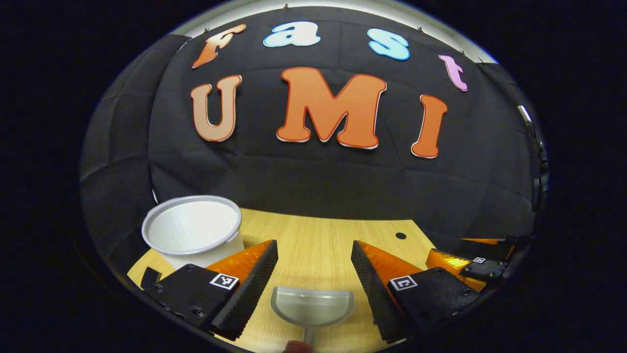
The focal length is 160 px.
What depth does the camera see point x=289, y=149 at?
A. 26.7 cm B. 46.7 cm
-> B
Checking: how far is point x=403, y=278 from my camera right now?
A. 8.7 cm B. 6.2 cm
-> B
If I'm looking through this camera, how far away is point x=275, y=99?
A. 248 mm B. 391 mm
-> B
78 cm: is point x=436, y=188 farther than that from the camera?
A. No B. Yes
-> A
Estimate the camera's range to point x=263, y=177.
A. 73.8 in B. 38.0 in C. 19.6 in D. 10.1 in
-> C
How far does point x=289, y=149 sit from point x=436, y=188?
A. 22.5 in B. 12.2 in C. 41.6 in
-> A
